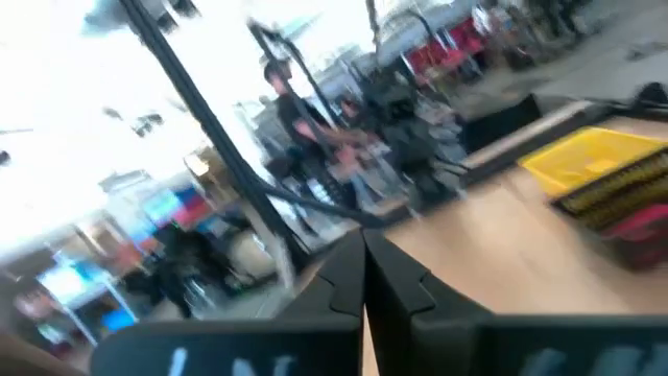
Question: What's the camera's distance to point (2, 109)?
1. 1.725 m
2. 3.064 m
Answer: 2.

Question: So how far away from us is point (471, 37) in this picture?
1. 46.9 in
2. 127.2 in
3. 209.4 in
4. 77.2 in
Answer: 3.

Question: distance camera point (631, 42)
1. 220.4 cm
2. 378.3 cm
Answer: 2.

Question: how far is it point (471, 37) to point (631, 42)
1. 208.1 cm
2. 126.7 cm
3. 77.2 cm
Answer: 1.

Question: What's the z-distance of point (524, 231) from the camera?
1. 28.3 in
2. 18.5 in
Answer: 2.

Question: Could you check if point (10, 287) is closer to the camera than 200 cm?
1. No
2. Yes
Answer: 1.

